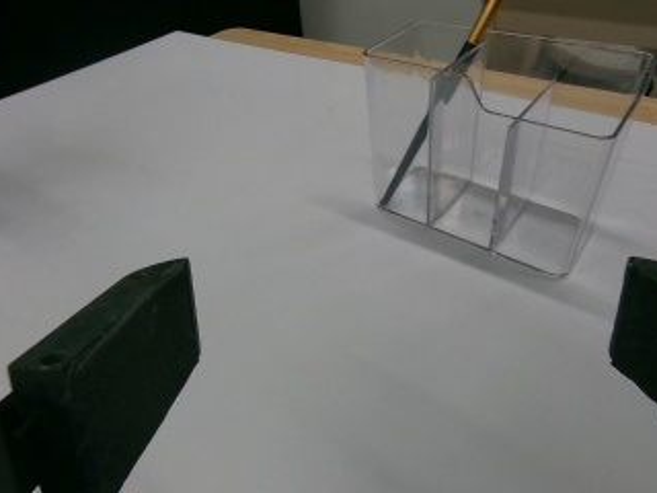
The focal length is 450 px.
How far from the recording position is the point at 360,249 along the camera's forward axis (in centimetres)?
26.8

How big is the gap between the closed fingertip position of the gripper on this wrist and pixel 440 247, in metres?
0.158

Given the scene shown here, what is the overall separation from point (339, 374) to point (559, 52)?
193mm

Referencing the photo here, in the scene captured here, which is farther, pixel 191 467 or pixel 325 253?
pixel 325 253

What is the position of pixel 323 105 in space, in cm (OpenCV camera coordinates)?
(-0.4, -13.1, 41.8)

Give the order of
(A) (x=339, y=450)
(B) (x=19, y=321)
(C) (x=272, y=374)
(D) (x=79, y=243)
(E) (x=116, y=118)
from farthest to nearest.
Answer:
(E) (x=116, y=118) > (D) (x=79, y=243) > (B) (x=19, y=321) > (C) (x=272, y=374) > (A) (x=339, y=450)

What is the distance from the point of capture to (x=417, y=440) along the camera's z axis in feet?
0.588

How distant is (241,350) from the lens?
0.226 m

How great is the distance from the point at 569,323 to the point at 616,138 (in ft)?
0.293

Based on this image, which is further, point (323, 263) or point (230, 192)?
point (230, 192)

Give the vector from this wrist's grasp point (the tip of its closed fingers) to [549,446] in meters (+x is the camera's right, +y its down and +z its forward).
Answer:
(0.069, 0.073, 0.058)

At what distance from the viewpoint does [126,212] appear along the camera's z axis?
0.328 meters

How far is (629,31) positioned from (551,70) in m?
1.263

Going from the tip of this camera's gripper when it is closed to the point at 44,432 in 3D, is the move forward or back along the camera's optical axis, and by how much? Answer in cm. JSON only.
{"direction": "back", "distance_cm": 5.2}

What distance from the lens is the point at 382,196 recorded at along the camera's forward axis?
0.940ft

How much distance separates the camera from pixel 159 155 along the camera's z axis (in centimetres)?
38.6

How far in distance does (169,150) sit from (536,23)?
4.294ft

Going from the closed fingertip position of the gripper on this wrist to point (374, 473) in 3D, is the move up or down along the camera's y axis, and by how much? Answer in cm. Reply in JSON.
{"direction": "down", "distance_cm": 8.2}

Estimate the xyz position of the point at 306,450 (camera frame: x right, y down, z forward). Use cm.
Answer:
(-0.9, 8.4, 18.3)

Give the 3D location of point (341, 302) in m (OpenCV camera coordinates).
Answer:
(0.008, 0.030, 0.239)

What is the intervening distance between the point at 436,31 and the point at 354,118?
5.73 inches

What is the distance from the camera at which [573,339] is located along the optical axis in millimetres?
201

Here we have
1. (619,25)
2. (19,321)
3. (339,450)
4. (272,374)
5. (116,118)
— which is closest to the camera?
(339,450)

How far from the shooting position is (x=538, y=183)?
0.668 ft

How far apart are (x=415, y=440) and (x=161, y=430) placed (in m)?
0.109

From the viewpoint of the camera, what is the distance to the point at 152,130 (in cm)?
42.3

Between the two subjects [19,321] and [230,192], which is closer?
[19,321]
